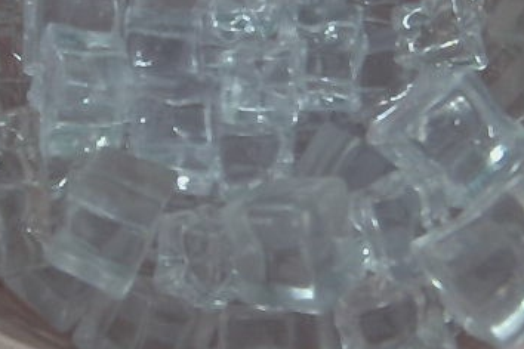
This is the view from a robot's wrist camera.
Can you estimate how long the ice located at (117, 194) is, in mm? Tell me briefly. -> The maximum extent of the ice located at (117, 194) is roughly 30 mm.
